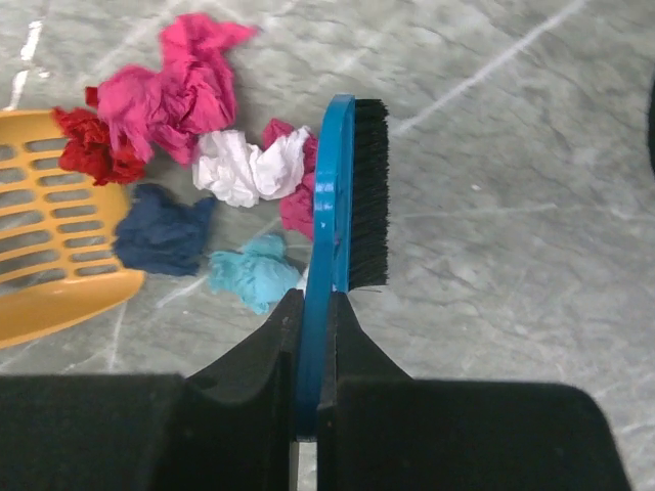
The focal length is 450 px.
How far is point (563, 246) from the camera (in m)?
0.250
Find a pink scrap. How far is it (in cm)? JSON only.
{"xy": [171, 104], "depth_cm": 18.6}
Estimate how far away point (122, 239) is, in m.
0.209
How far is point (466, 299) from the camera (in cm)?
26.1
